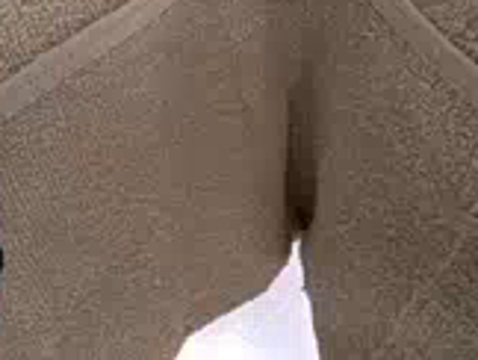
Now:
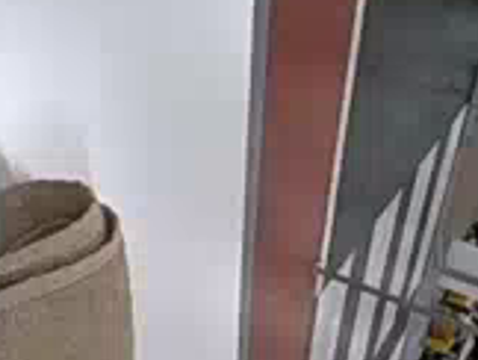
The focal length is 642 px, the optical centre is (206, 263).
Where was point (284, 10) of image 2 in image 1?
out of view
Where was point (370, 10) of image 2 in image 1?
out of view
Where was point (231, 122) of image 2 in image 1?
out of view
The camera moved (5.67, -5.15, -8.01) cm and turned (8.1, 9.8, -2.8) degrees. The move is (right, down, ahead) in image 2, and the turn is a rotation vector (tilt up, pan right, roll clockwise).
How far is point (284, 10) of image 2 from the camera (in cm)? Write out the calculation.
Same point in image 1: out of view, so can't triangulate
Estimated depth ≈ 228.1 cm
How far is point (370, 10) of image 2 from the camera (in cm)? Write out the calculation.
Same point in image 1: out of view, so can't triangulate
Estimated depth ≈ 304.4 cm
